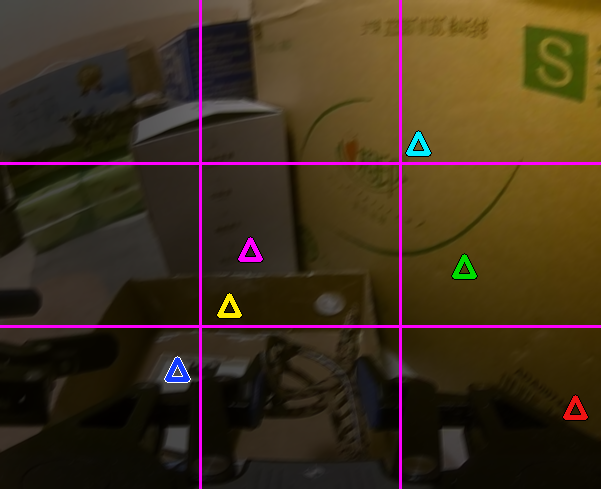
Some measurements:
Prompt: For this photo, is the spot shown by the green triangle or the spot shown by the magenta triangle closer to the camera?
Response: The spot shown by the green triangle.

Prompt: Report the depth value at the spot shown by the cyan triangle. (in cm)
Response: About 18.2 cm.

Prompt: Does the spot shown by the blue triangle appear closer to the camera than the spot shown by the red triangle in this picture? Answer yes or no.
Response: No.

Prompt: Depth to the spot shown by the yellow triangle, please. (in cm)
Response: About 29.5 cm.

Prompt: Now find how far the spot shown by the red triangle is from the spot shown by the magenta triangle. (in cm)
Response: About 29.7 cm.

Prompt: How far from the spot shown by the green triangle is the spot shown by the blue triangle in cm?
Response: About 23.6 cm.

